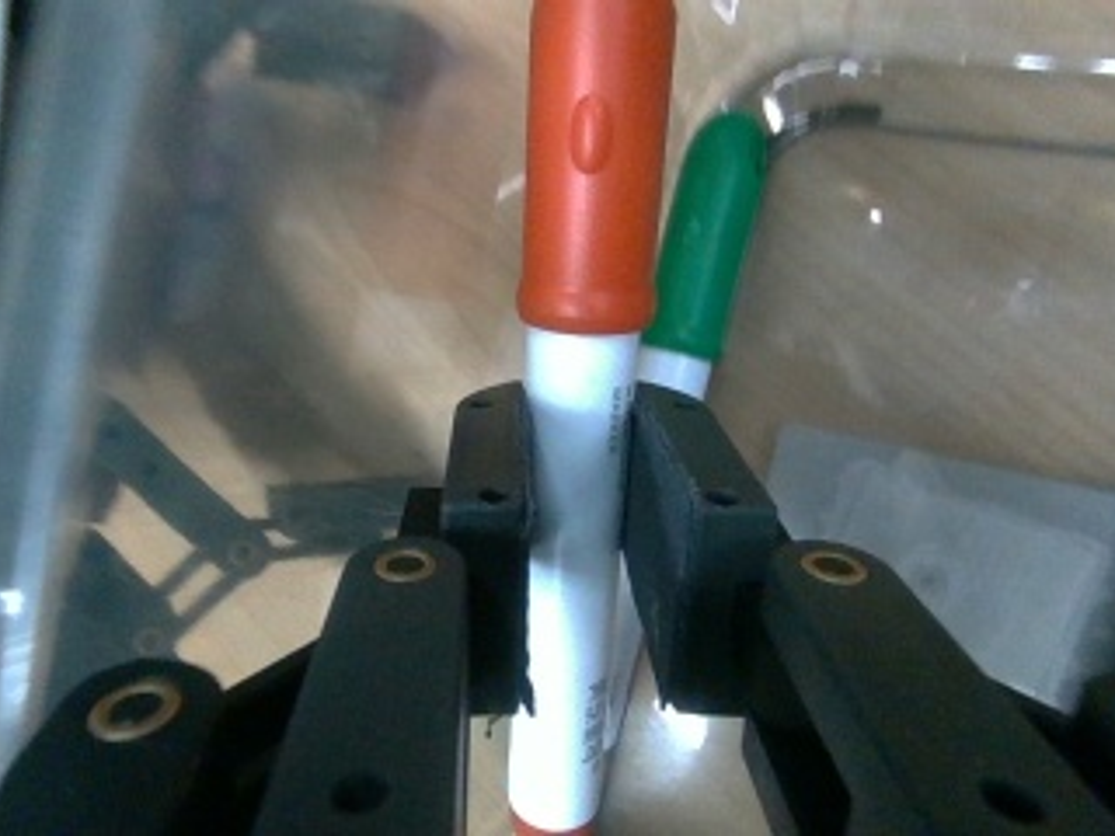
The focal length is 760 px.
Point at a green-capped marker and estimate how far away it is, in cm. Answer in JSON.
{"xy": [702, 245], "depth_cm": 14.0}
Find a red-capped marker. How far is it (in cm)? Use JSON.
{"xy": [590, 350], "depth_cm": 9.4}
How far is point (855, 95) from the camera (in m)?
0.149
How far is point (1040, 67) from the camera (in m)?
0.138
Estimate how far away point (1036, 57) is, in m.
0.138
